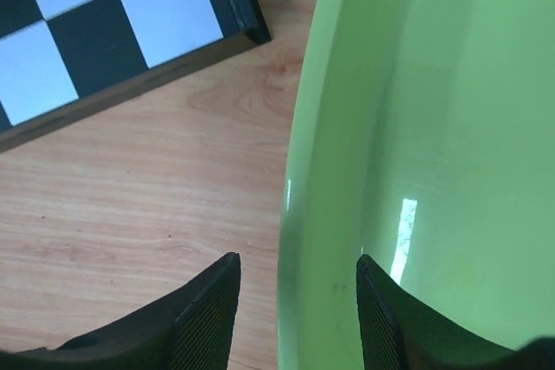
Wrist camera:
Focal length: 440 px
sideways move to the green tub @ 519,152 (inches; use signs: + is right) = 4
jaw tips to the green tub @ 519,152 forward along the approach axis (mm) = 82
